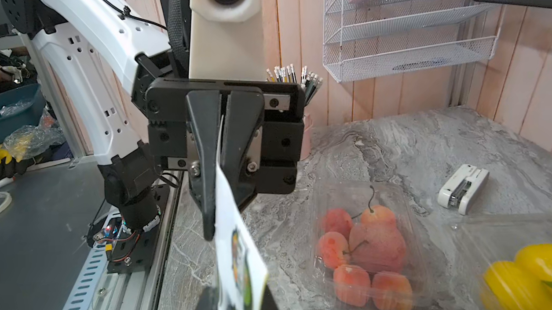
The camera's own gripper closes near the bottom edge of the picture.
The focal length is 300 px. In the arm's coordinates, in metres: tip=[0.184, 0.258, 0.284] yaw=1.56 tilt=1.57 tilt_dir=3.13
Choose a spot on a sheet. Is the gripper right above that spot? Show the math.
Sheet: at (239, 262)
Spot straight below the gripper: (239, 302)
Gap right in the image ≈ 0.004 m
Gap up in the image ≈ -0.011 m (measured in the arm's xy plane; from this camera angle, the point appears above the landing spot)
Image right, in the arm's axes = (cos(yaw), sin(yaw)) = (cos(1.56), sin(1.56)) = (0.011, 1.000)
Image up, in the arm's axes = (-sin(yaw), cos(yaw)) = (-1.000, 0.011)
Move = gap right · image right + gap up · image up = 0.004 · (0.011, 1.000) + (-0.011) · (-1.000, 0.011) = (0.011, 0.004) m
Target = tip + move = (0.184, 0.258) + (0.011, 0.004) = (0.195, 0.262) m
Distance to move = √(0.011² + 0.004²) = 0.012 m
Lined up (within 0.02 m)? 0.012 < 0.02, so yes
